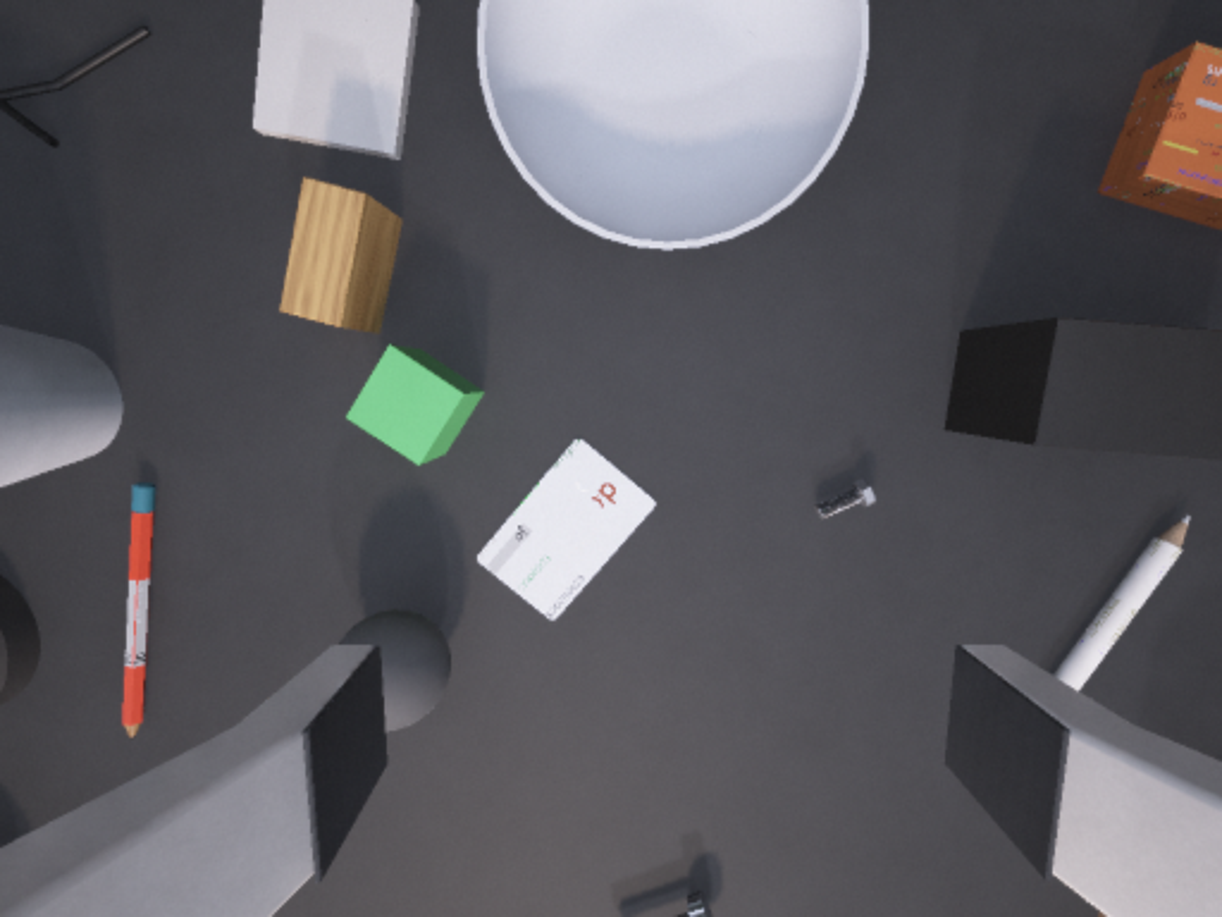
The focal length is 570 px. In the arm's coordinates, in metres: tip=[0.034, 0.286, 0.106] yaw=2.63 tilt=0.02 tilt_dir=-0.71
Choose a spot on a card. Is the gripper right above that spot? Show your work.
Card: at (566, 528)
Spot straight below the gripper: (637, 483)
Offset right in the picture ≈ -0.036 m
Offset up in the picture ≈ -0.025 m
Picture right, in the arm's axes = (cos(yaw), sin(yaw)) = (cos(2.63), sin(2.63)) = (-0.872, 0.490)
Picture up, in the arm's axes = (-sin(yaw), cos(yaw)) = (-0.490, -0.872)
Move = offset right × picture right + offset up × picture up = -0.036 × (-0.872, 0.490) + (-0.025) × (-0.490, -0.872) = (0.044, 0.004) m
Target = tip + move = (0.034, 0.286) + (0.044, 0.004) = (0.078, 0.290) m
Length of the move = √(0.044² + 0.004²) = 0.044 m
Lined up (within 0.02 m)? 0.044 ≥ 0.02, so no
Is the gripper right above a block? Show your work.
Block: at (340, 256)
Spot straight below the gripper: (637, 483)
Offset right in the picture ≈ -0.128 m
Offset up in the picture ≈ 0.105 m
Picture right, in the arm's axes = (cos(yaw), sin(yaw)) = (cos(2.63), sin(2.63)) = (-0.872, 0.490)
Picture up, in the arm's axes = (-sin(yaw), cos(yaw)) = (-0.490, -0.872)
Move = offset right × picture right + offset up × picture up = -0.128 × (-0.872, 0.490) + 0.105 × (-0.490, -0.872) = (0.060, -0.154) m
Target = tip + move = (0.034, 0.286) + (0.060, -0.154) = (0.094, 0.132) m
Length of the move = √(0.060² + (-0.154)²) = 0.165 m
Lined up (within 0.02 m)? 0.165 ≥ 0.02, so no
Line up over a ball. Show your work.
Ball: at (406, 662)
Spot straight below the gripper: (637, 483)
Offset right in the picture ≈ -0.106 m
Offset up in the picture ≈ -0.075 m
Picture right, in the arm's axes = (cos(yaw), sin(yaw)) = (cos(2.63), sin(2.63)) = (-0.872, 0.490)
Picture up, in the arm's axes = (-sin(yaw), cos(yaw)) = (-0.490, -0.872)
Move = offset right × picture right + offset up × picture up = -0.106 × (-0.872, 0.490) + (-0.075) × (-0.490, -0.872) = (0.129, 0.013) m
Target = tip + move = (0.034, 0.286) + (0.129, 0.013) = (0.163, 0.299) m
Length of the move = √(0.129² + 0.013²) = 0.130 m
Lined up already (within 0.02 m)? 0.130 ≥ 0.02, so no
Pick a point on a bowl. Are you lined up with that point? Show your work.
Bowl: at (671, 106)
Spot straight below the gripper: (637, 483)
Offset right in the picture ≈ 0.015 m
Offset up in the picture ≈ 0.179 m
Picture right, in the arm's axes = (cos(yaw), sin(yaw)) = (cos(2.63), sin(2.63)) = (-0.872, 0.490)
Picture up, in the arm's axes = (-sin(yaw), cos(yaw)) = (-0.490, -0.872)
Move = offset right × picture right + offset up × picture up = 0.015 × (-0.872, 0.490) + 0.179 × (-0.490, -0.872) = (-0.101, -0.149) m
Target = tip + move = (0.034, 0.286) + (-0.101, -0.149) = (-0.067, 0.137) m
Length of the move = √((-0.101)² + (-0.149)²) = 0.180 m
Lined up (within 0.02 m)? 0.180 ≥ 0.02, so no
